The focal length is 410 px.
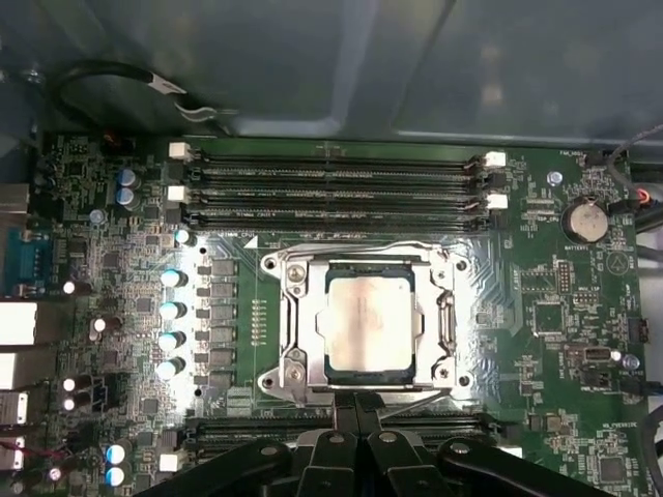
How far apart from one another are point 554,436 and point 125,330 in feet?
0.697

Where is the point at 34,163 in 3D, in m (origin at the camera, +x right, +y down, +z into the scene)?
(-0.138, -0.042, 0.191)

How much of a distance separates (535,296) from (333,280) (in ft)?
0.339

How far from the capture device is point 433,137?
0.673 ft

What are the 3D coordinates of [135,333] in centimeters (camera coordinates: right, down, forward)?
(-9.0, 3.8, 19.0)

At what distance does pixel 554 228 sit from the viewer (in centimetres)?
21.1

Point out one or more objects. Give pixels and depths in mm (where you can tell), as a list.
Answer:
- thin wire lever [352,247]
- cpu cover [295,312]: 192 mm

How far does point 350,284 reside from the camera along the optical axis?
19.2 cm

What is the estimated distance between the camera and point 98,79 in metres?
0.150

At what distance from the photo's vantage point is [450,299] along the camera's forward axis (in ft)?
0.644

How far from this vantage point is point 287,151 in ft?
0.669

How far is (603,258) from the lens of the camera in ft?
0.693

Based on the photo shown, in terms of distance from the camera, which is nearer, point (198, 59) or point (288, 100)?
point (198, 59)

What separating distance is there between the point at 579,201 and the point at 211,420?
8.29 inches

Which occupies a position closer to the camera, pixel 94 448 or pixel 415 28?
pixel 415 28

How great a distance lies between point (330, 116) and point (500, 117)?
7.7 cm

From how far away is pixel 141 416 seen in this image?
0.611 ft

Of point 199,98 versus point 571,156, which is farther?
point 571,156
